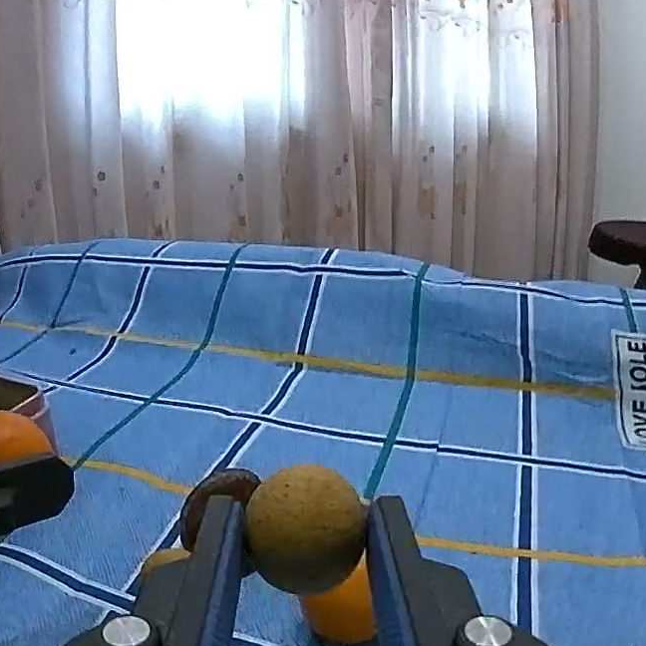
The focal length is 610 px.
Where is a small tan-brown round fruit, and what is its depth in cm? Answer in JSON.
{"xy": [305, 513], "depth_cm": 11.3}
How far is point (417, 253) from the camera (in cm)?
178.0
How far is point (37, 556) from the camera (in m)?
0.243
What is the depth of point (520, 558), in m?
0.238
